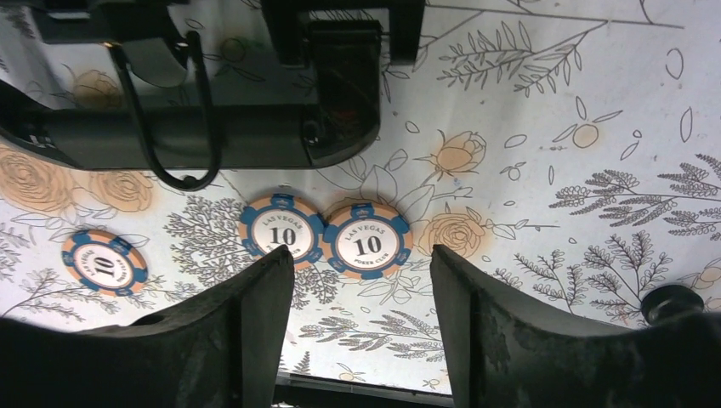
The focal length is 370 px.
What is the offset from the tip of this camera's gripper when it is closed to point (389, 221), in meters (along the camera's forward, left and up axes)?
(0.008, -0.012, 0.013)

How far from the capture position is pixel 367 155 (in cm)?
14.6

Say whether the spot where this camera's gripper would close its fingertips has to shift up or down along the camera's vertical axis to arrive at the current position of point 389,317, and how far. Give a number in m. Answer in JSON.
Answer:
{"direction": "down", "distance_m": 0.039}

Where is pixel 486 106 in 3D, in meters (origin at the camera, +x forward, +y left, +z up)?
(0.133, -0.045, 0.037)

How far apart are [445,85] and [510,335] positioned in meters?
0.091

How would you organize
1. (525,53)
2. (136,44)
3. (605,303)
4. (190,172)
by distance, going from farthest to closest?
(605,303), (190,172), (525,53), (136,44)

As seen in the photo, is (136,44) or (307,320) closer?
(136,44)

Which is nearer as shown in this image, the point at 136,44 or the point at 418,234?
the point at 136,44

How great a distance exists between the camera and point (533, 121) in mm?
135

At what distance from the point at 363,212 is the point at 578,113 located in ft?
0.292

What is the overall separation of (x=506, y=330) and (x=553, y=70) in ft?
0.318

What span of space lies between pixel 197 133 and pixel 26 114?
0.058 m

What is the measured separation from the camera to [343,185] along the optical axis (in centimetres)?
15.3

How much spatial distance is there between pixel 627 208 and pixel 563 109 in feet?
0.182

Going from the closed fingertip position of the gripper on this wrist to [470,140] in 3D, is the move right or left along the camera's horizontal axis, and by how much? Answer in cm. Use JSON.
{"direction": "right", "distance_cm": 4.1}

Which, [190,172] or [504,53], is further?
[190,172]

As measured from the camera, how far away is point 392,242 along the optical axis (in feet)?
0.531

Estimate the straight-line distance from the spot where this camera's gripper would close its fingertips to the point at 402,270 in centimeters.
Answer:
3.4

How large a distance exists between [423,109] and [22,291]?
22.9cm

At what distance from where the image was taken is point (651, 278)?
169 millimetres

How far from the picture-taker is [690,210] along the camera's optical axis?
5.90 inches

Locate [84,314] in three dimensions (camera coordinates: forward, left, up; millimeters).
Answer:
(202, 156, -59)

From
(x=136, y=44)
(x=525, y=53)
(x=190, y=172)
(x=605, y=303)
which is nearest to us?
(x=136, y=44)

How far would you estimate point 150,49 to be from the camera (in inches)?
4.11

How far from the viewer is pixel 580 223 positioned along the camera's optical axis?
0.511ft

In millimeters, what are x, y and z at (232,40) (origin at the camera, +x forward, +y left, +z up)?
(126, 45, 58)

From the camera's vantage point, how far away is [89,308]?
0.656ft
